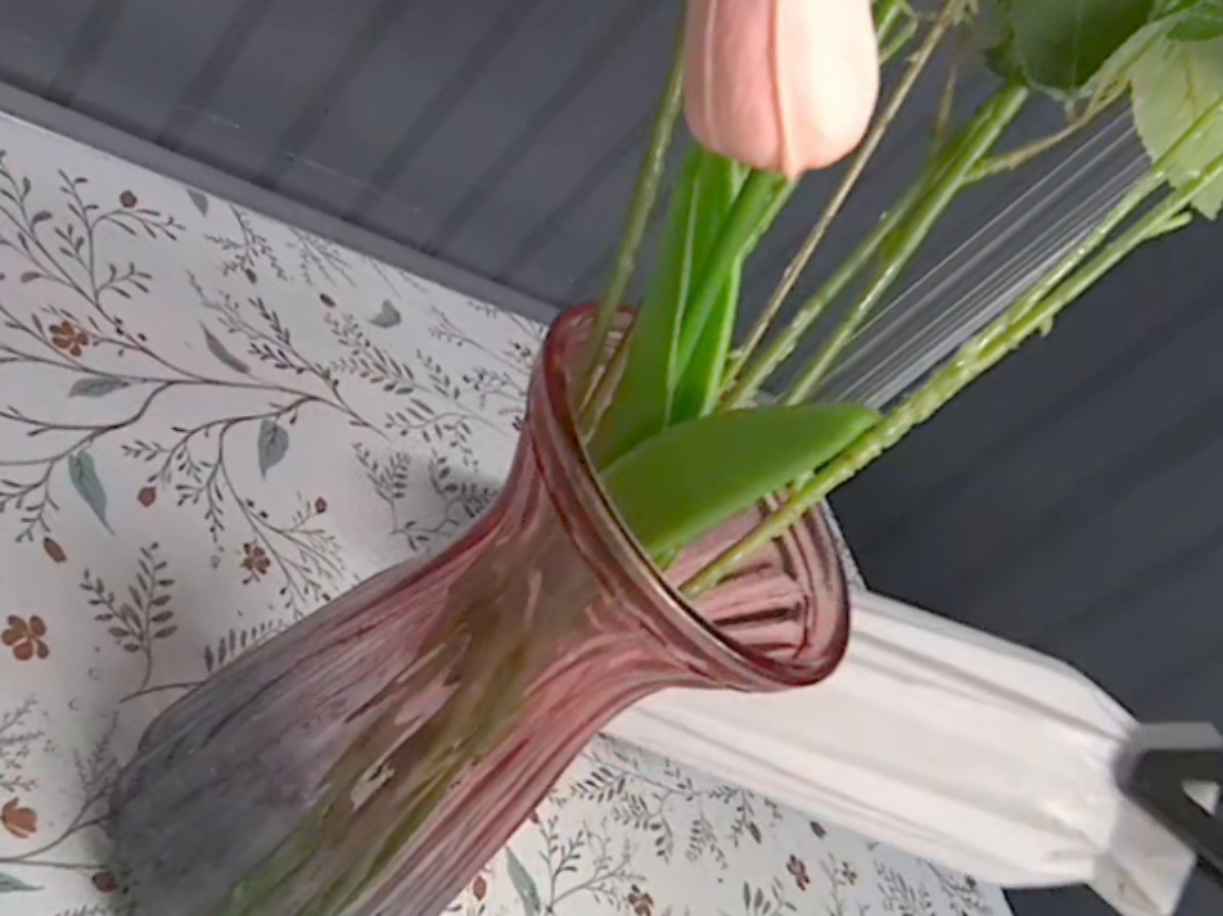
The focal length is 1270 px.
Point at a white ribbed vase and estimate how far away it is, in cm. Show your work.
Pixel: (875, 740)
Edges: (882, 845), (963, 624)
Size in pixels = √((963 - 882)² + (845 - 624)²) = 235 px
Real size ≈ 7.6 cm
Depth = focal length · real size / size in pixels = 1270 · 7.6 / 235 = 41.1 cm
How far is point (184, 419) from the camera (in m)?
0.51
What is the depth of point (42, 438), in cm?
45.8
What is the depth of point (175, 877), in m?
0.36
